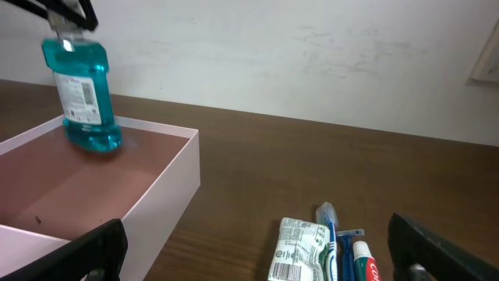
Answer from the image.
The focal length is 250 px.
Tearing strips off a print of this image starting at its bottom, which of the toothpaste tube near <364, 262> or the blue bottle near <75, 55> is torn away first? The toothpaste tube.
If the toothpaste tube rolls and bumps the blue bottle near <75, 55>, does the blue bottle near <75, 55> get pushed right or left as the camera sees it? Left.
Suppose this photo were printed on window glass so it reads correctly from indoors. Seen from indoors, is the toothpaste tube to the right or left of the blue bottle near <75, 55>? Right.
